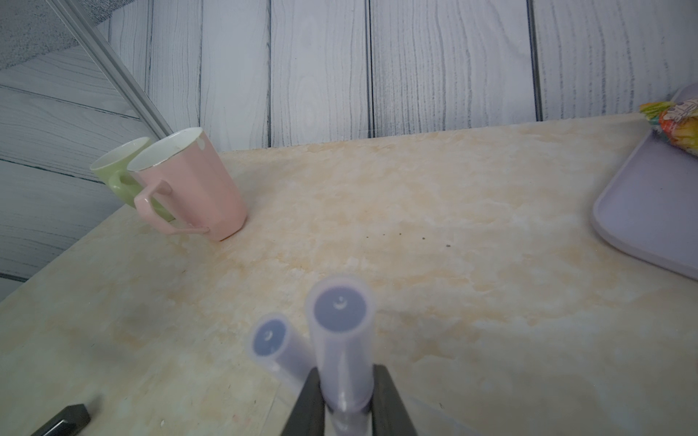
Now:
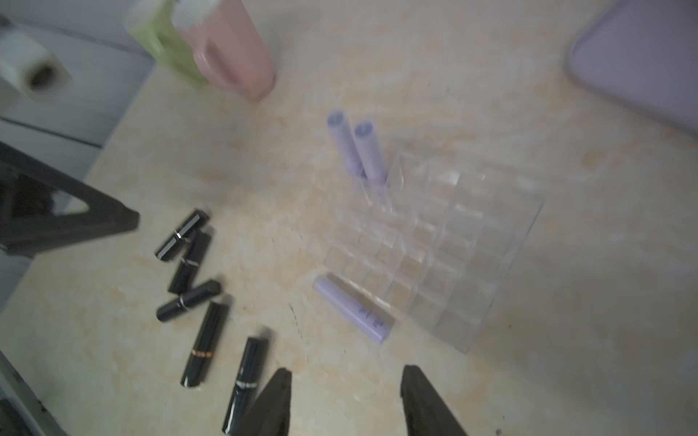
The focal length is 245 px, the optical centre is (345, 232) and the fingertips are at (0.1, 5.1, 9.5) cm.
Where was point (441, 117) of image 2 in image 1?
[446, 281]
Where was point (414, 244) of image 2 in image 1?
out of view
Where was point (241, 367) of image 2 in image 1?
out of view
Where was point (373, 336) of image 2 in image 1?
out of view
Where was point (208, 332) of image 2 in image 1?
out of view
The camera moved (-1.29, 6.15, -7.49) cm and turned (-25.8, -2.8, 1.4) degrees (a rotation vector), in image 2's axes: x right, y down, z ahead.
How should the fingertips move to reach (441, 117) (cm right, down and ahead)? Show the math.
In image 1: (446, 281)
Lens distortion: small, but non-square pixels can throw off triangulation
Depth ≈ 26.2 cm
Right of the camera ≈ 10.3 cm
Down from the camera ≈ -11.5 cm
From the fingertips = (right, down, depth) − fingertips = (10.3, -11.5, 26.2) − (0.1, 5.1, 9.5) = (10.2, -16.6, 16.7) cm
Is that point where the fingertips would close? no
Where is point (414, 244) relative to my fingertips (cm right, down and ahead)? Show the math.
In image 1: out of view, so can't triangulate
Depth ≈ 22.9 cm
Right of the camera = (x − centre x) × depth ÷ focal length = (414 − 345) × 22.9 ÷ 245 = 6.4 cm
Down from the camera = (y − centre y) × depth ÷ focal length = (244 − 232) × 22.9 ÷ 245 = 1.1 cm
From the fingertips = (right, down, depth) − fingertips = (6.4, 1.1, 22.9) − (0.1, 5.1, 9.5) = (6.3, -4.0, 13.4) cm
Is that point where the fingertips would close? no
